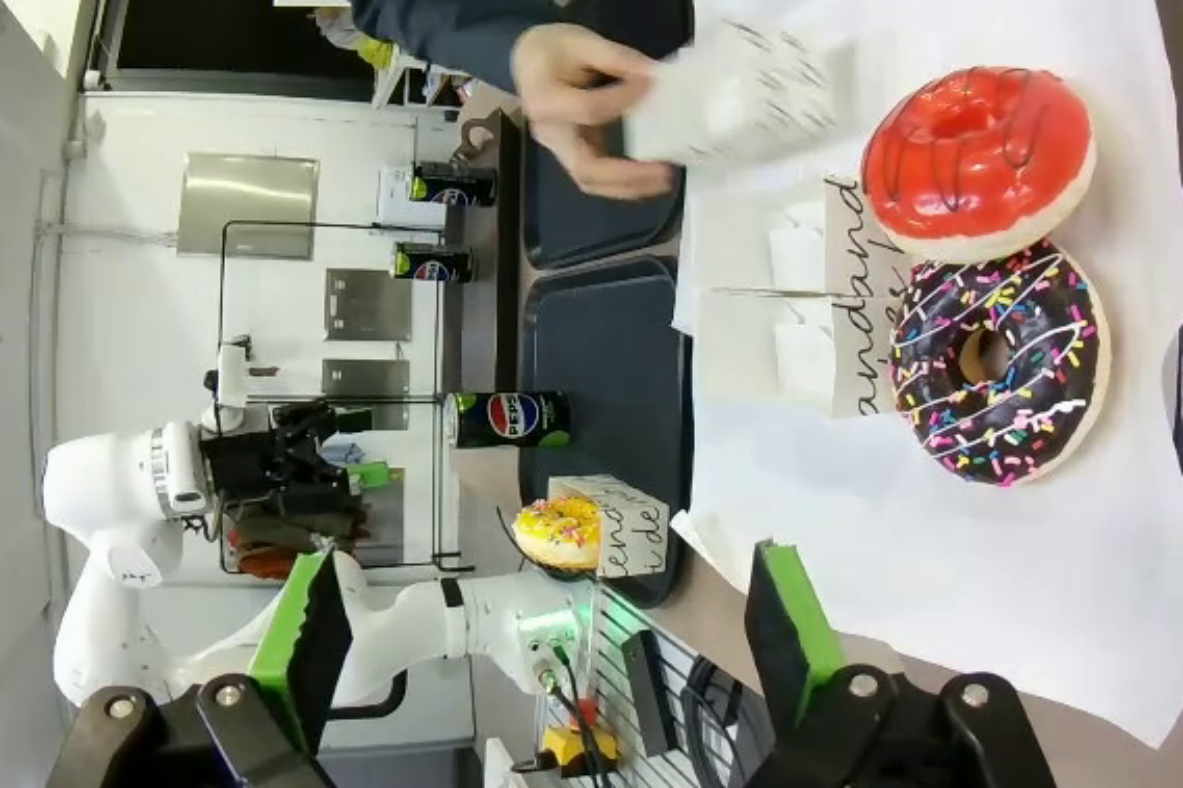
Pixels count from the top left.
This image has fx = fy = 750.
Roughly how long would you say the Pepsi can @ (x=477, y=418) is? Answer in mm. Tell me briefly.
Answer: The actual length of the Pepsi can @ (x=477, y=418) is close to 118 mm.
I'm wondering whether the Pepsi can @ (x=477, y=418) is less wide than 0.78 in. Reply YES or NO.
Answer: NO
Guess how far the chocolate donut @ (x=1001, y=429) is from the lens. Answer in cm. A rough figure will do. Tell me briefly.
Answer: The chocolate donut @ (x=1001, y=429) has a depth from the camera of 22 cm.
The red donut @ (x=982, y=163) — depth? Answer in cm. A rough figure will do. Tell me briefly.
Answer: The camera is separated from the red donut @ (x=982, y=163) by 20 cm.
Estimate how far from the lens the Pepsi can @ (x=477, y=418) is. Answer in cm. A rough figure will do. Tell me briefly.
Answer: From the lens, the Pepsi can @ (x=477, y=418) is about 70 cm away.
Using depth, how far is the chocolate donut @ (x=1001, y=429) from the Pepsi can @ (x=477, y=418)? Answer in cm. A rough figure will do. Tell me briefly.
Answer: The distance from the chocolate donut @ (x=1001, y=429) to the Pepsi can @ (x=477, y=418) is 52 cm.
